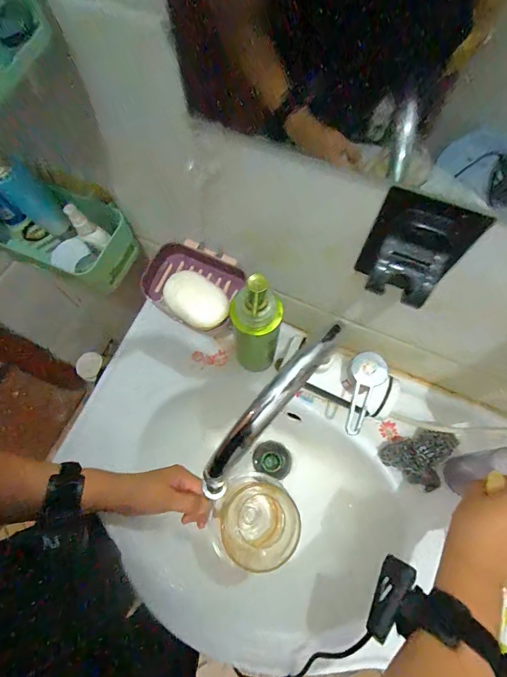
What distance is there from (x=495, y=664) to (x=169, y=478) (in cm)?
33.4

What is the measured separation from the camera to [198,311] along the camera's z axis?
1.454ft

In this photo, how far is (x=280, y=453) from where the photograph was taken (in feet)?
2.085

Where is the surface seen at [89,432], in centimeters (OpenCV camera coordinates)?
(-24.8, 14.3, 51.6)

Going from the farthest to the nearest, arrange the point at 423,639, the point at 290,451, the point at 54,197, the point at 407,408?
the point at 290,451
the point at 407,408
the point at 54,197
the point at 423,639

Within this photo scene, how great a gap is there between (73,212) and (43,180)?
0.166 ft

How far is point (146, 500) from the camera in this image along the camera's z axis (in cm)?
39.9

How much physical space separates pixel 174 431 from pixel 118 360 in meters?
0.144

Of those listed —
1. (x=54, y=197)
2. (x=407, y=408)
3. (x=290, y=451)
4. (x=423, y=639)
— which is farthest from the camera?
(x=290, y=451)

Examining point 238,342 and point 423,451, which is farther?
point 238,342

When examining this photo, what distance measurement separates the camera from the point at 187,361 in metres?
0.564

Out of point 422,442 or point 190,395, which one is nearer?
point 422,442

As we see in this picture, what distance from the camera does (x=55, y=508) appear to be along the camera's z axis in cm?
38.0

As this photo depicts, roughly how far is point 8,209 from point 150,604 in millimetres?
580

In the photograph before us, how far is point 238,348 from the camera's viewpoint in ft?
1.860

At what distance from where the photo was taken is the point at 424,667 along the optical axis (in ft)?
0.857

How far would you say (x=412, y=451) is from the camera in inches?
18.94

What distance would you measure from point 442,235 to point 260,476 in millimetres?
323

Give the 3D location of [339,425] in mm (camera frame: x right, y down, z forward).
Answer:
(131, 135, 529)

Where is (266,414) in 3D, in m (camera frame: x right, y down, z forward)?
(0.010, 0.058, 0.259)

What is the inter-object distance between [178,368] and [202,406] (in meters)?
0.072

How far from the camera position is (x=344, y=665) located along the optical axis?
1.359 ft

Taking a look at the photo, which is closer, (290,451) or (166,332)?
(166,332)
